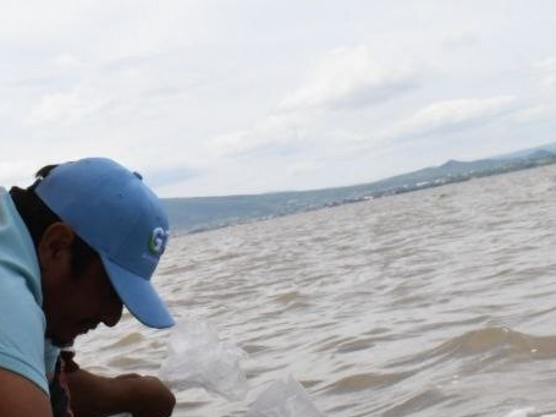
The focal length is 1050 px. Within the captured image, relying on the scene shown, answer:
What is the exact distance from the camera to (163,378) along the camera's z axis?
9.11 feet

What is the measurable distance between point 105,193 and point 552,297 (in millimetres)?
4779

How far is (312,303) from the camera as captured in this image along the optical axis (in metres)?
8.79

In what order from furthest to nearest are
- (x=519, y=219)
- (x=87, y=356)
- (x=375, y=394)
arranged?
(x=519, y=219) > (x=87, y=356) > (x=375, y=394)

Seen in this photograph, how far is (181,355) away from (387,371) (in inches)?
105

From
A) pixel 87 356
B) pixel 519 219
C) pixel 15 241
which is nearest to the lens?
pixel 15 241

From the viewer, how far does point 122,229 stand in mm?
2047

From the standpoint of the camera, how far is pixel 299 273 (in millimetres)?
12667

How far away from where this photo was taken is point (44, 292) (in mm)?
2102

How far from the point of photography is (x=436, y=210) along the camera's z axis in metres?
26.3

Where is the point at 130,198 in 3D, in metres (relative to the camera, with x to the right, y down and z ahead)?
(-0.29, -0.02, 2.07)

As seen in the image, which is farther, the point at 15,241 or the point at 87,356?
the point at 87,356

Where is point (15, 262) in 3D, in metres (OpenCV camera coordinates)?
(-0.48, 0.10, 1.88)

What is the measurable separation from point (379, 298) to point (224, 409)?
3463mm

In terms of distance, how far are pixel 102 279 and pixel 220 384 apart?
2.26 feet

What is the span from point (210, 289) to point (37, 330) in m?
11.1

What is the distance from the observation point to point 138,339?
808cm

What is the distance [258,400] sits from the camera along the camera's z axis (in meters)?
2.26

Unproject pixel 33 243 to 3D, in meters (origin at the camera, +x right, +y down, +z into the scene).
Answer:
(-0.48, 0.07, 2.03)

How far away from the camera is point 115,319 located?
2.22 metres

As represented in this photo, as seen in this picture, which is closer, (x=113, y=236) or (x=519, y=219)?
(x=113, y=236)

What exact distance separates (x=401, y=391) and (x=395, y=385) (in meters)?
0.18
